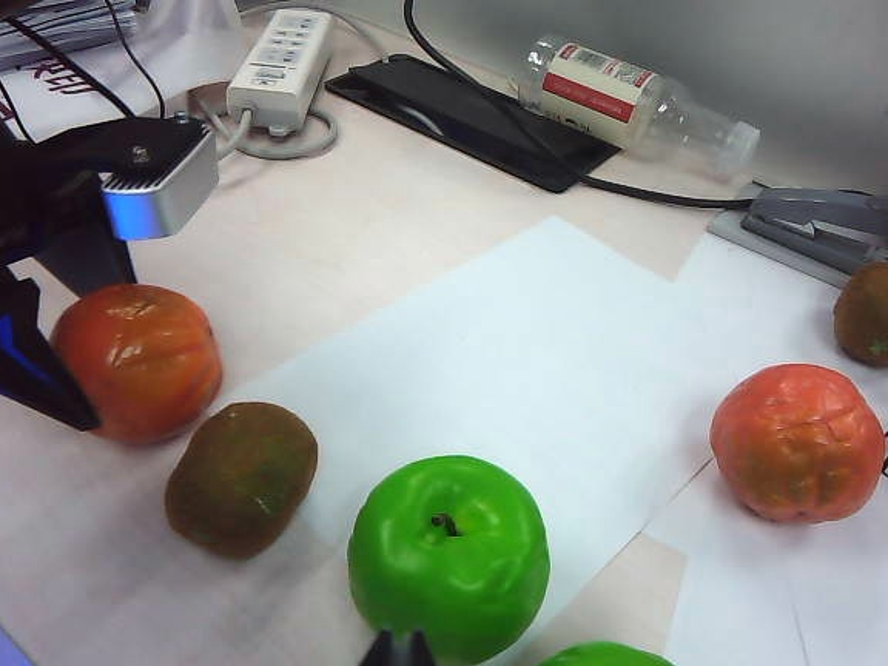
<question>Moving the grey stapler away from the photo's centre by pulling: which side is the puller on, left or right?</question>
<answer>Right.</answer>
<question>From the camera's view, would pushing the grey stapler on its left side make it slide toward the plastic bottle located at (629, 107)?</question>
<answer>No.</answer>
<question>With x set to the power strip's center column, would img[:, x:] contain the plastic bottle located at (629, 107)'s center?</question>
<answer>Yes.</answer>
